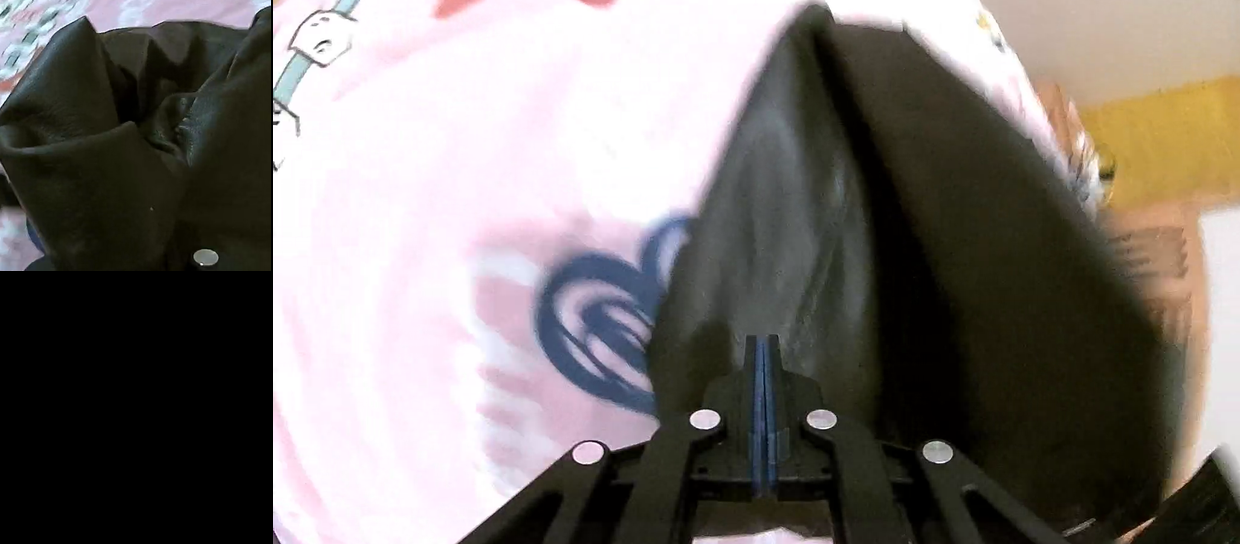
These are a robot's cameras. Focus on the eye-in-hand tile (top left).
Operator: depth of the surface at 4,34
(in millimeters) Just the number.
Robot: 572
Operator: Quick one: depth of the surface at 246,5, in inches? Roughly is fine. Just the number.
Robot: 15
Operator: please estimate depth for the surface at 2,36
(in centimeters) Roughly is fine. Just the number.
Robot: 57
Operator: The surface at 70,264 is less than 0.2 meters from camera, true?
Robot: yes
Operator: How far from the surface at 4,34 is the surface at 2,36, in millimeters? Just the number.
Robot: 5
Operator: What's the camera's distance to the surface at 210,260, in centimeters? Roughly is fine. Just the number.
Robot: 9
